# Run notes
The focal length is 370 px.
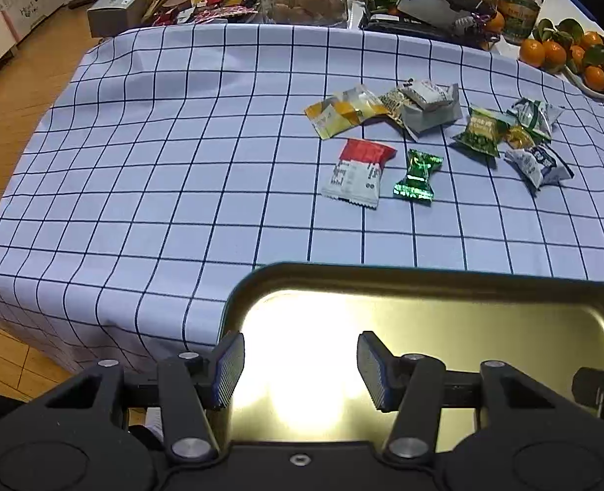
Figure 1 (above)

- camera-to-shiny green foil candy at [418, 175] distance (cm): 29.2
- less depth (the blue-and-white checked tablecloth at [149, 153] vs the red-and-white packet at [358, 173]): red-and-white packet
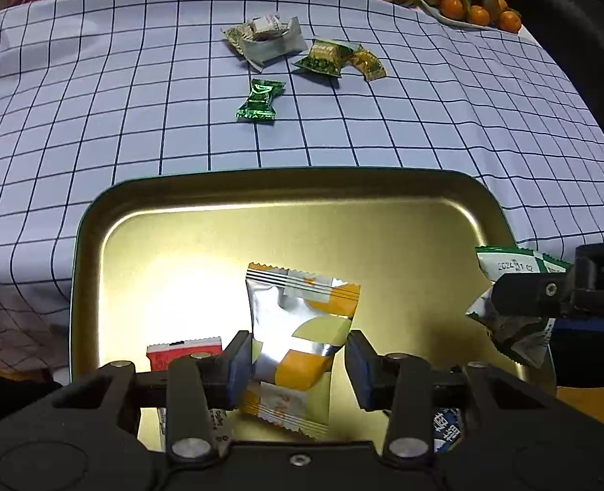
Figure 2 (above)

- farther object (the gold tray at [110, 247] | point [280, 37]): point [280, 37]
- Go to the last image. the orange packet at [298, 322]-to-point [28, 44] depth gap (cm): 15.2
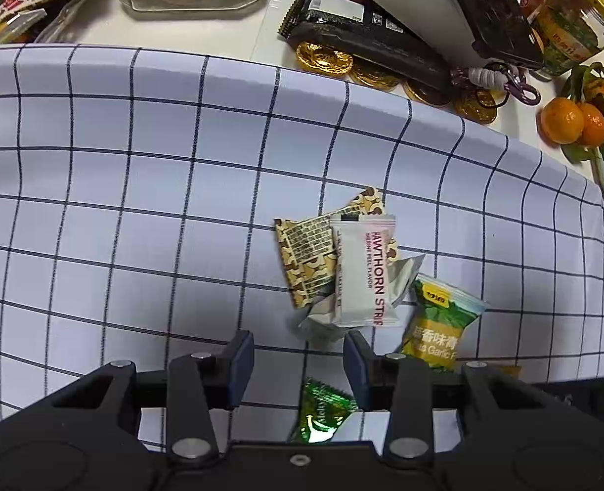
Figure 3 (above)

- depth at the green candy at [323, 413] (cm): 19.4
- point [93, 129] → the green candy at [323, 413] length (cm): 21.4
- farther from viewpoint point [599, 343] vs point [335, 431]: point [599, 343]
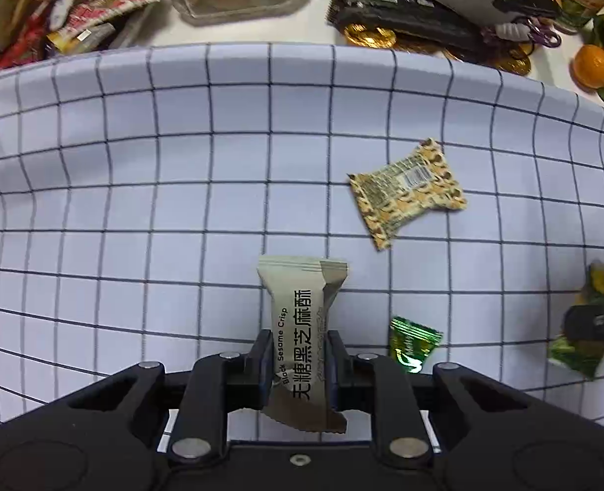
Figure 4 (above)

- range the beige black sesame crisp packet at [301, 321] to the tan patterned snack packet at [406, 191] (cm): 11.7
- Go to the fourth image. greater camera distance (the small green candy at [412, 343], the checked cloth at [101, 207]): checked cloth
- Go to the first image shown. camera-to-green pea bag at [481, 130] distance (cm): 30.6
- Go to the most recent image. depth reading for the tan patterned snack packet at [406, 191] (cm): 21.8
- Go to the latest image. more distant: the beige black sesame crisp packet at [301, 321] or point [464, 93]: point [464, 93]
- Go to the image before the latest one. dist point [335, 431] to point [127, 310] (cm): 13.9
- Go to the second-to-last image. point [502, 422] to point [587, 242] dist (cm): 30.1
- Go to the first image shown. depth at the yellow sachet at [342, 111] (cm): 33.7
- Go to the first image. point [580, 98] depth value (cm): 36.7
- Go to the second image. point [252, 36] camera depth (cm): 33.9
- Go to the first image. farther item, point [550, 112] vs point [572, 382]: point [550, 112]
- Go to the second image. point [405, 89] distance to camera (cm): 36.1
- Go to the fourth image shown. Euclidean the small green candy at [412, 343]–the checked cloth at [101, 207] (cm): 23.5
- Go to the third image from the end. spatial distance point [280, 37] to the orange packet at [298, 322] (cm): 30.0
